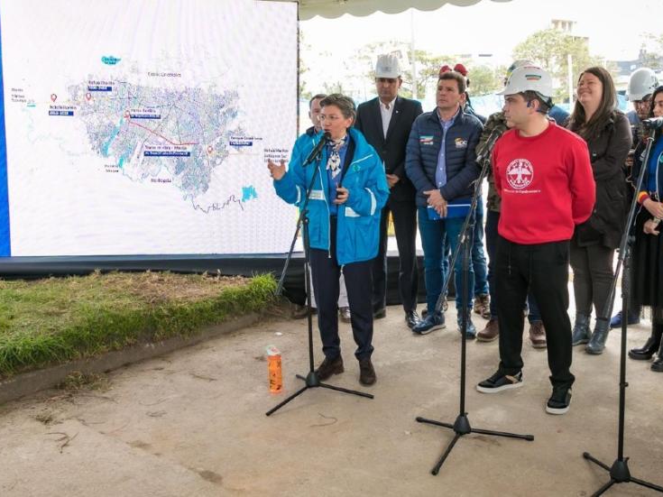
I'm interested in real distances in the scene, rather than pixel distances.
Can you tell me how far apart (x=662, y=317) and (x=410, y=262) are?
5.87ft

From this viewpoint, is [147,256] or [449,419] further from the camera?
[147,256]

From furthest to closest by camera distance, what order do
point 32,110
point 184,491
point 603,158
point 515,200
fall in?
point 32,110 → point 603,158 → point 515,200 → point 184,491

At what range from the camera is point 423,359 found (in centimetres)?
482

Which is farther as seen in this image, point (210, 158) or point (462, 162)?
point (210, 158)

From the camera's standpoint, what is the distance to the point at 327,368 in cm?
442

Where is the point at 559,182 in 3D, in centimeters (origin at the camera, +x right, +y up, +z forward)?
(117, 34, 370)

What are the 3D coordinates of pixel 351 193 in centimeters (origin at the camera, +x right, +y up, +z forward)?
(11, 31, 409)

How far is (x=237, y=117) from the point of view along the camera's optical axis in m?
6.19

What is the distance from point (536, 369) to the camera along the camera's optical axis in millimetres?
4625

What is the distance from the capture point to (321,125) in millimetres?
4180

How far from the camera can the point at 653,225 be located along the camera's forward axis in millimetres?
4511

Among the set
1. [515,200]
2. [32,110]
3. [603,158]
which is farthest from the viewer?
[32,110]

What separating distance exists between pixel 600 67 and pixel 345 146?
179cm

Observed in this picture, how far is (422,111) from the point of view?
5507 millimetres

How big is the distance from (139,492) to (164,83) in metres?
3.96

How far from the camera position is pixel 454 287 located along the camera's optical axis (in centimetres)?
629

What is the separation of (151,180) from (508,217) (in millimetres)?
3462

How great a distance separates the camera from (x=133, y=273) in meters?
6.06

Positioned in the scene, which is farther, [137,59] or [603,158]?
[137,59]

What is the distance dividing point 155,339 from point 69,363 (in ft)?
2.35

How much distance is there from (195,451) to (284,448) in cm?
43

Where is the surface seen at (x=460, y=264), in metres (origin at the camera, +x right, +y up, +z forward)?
(1.00, -0.13, 5.58)
